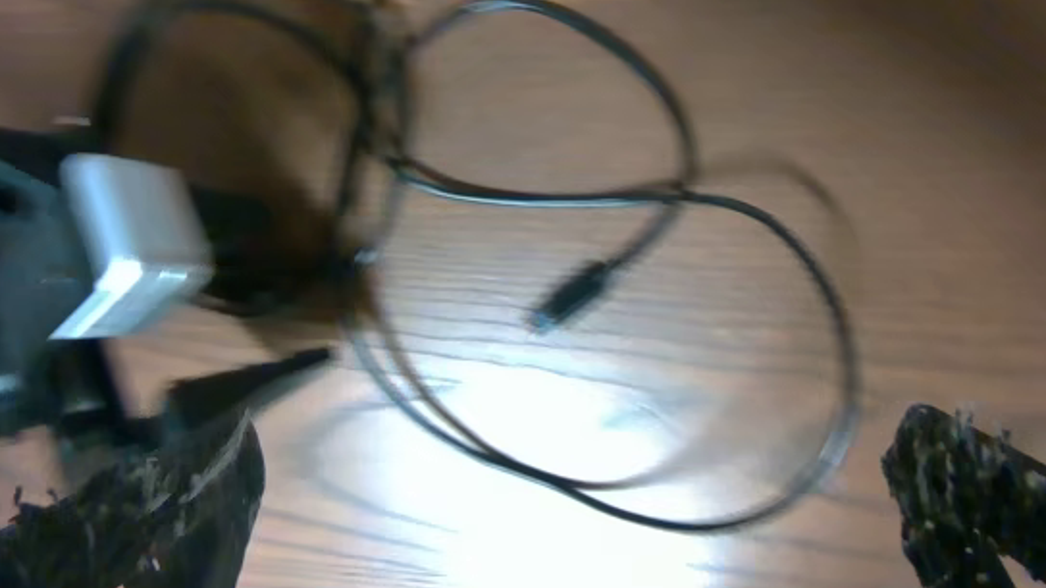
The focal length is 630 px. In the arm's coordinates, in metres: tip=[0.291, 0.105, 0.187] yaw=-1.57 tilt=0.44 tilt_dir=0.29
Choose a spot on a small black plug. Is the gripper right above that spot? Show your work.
Small black plug: at (580, 290)
Spot straight below the gripper: (621, 322)
Error right in the picture ≈ -0.019 m
Error up in the picture ≈ 0.015 m
Picture right, in the arm's axes = (cos(yaw), sin(yaw)) = (cos(-1.57), sin(-1.57)) = (0.001, -1.000)
Picture up, in the arm's axes = (-sin(yaw), cos(yaw)) = (1.000, 0.001)
Move = error right · picture right + error up · picture up = -0.019 · (0.001, -1.000) + 0.015 · (1.000, 0.001) = (0.015, 0.019) m
Target = tip + move = (0.291, 0.105) + (0.015, 0.019) = (0.306, 0.124) m
Distance to move = √(0.015² + 0.019²) = 0.024 m
Lined up (within 0.02 m)? 0.024 ≥ 0.02, so no
